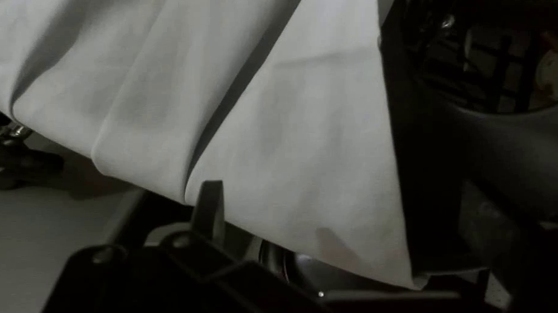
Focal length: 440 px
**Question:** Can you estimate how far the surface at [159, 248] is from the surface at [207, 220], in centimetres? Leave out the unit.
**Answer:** 1.8

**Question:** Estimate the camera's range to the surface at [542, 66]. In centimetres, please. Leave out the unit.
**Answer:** 133.1

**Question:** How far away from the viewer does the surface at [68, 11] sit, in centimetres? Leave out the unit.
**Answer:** 25.5

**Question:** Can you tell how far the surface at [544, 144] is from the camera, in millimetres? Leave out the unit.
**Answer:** 263

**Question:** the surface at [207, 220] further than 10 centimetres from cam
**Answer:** yep

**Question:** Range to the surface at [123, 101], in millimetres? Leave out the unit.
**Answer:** 239

